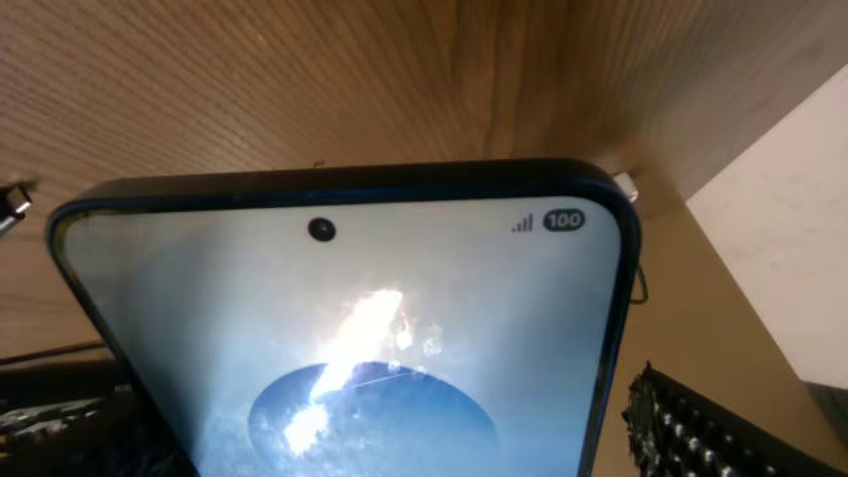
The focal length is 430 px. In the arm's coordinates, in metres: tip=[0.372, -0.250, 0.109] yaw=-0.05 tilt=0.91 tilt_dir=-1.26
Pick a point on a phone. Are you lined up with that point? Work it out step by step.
Phone: pixel (358, 318)
Spot straight below the gripper: (262, 0)
Error right in the picture ≈ -0.005 m, after correcting for the viewing angle (in raw pixels, the point is right of the landing spot)
Error up in the picture ≈ 0.032 m, after correcting for the viewing angle (in raw pixels, the point is below the landing spot)
Picture right, in the arm's axes = (cos(yaw), sin(yaw)) = (cos(-0.05), sin(-0.05)) = (0.999, -0.050)
Picture up, in the arm's axes = (-sin(yaw), cos(yaw)) = (0.050, 0.999)
Move = error right × picture right + error up × picture up = -0.005 × (0.999, -0.050) + 0.032 × (0.050, 0.999) = (-0.003, 0.032) m
Goal = tip + move = (0.372, -0.250) + (-0.003, 0.032) = (0.369, -0.218) m
Distance to move = √((-0.003)² + 0.032²) = 0.032 m
Lined up (within 0.02 m)? 0.032 ≥ 0.02, so no
